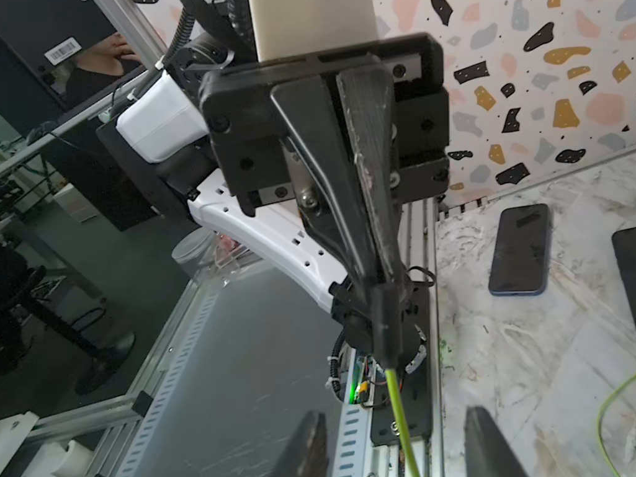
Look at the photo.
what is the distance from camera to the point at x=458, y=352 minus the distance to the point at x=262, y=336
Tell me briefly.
About -23.4 cm.
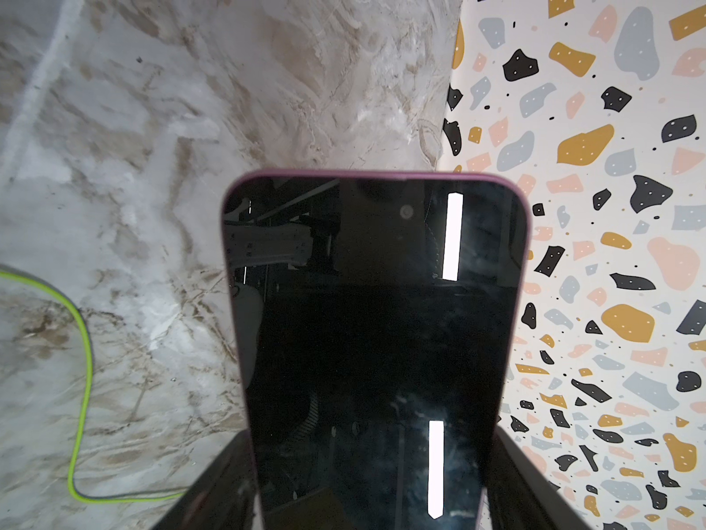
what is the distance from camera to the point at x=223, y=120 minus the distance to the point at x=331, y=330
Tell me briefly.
About 12.9 cm.
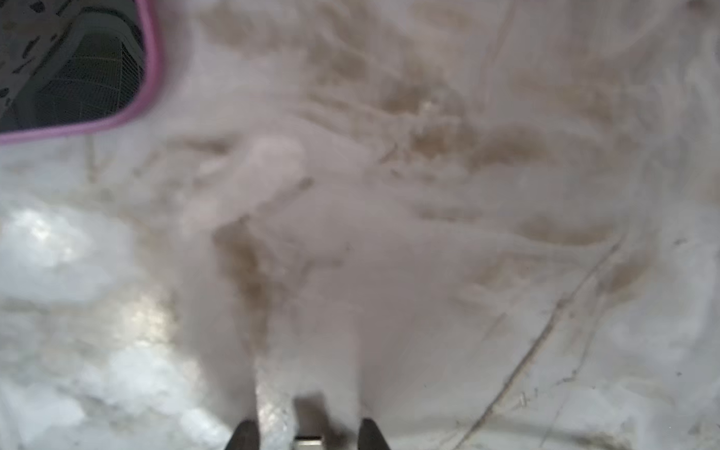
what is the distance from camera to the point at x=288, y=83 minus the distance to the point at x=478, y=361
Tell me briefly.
About -3.4 cm.
